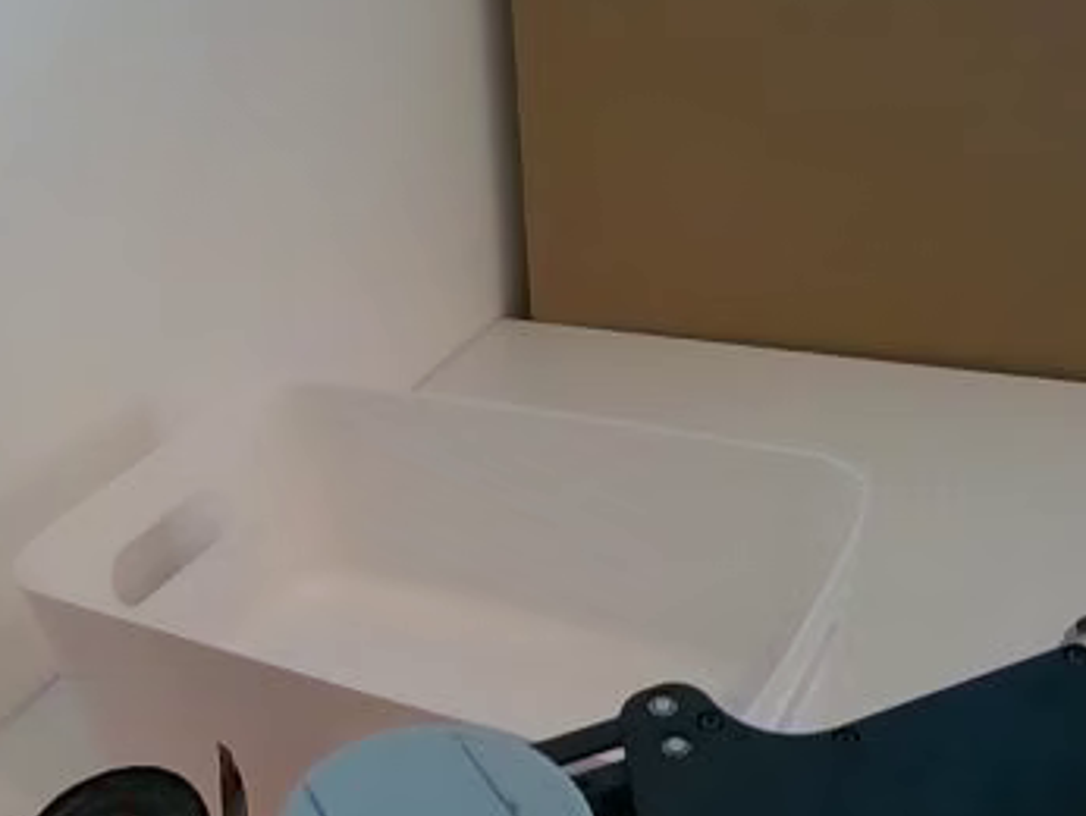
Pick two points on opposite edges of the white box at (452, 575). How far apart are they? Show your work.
Actual size ~ 31.9 cm
Opposite edges: (62, 662), (865, 483)
Size in pixels = sqrt((865 - 62)**2 + (662 - 483)**2) = 823 px
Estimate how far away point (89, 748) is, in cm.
57.5
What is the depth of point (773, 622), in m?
0.526
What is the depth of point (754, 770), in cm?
22.6
